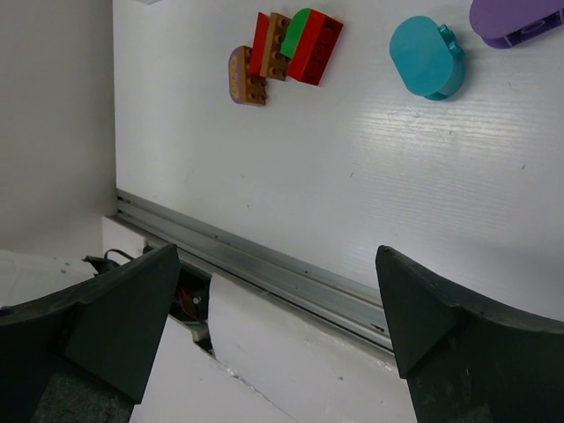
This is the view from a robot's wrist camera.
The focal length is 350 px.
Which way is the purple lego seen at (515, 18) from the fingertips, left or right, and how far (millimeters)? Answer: 151 mm to the right to line up with the purple lego seen at (515, 18).
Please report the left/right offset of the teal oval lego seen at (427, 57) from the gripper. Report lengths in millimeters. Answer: Maybe 109 mm to the right.
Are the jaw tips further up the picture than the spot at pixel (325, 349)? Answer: Yes.
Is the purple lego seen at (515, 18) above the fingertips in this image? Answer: Yes.
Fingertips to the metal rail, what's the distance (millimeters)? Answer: Distance is 313 mm.
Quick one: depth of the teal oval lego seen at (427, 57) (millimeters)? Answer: 258 mm, roughly.
